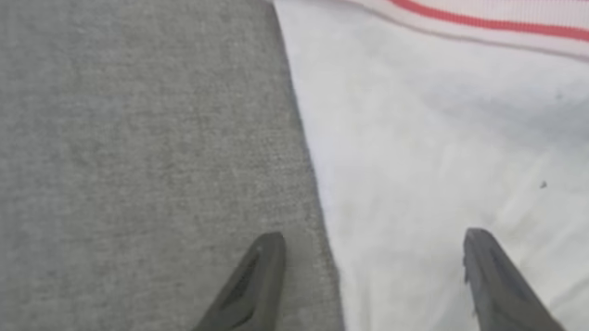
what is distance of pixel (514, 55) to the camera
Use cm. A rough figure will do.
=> 12
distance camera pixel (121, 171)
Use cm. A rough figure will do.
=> 10
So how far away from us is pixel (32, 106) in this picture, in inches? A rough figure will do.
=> 4
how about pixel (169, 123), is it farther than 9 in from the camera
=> no
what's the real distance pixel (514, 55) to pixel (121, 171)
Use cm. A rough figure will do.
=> 10
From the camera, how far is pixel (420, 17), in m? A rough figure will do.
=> 0.12
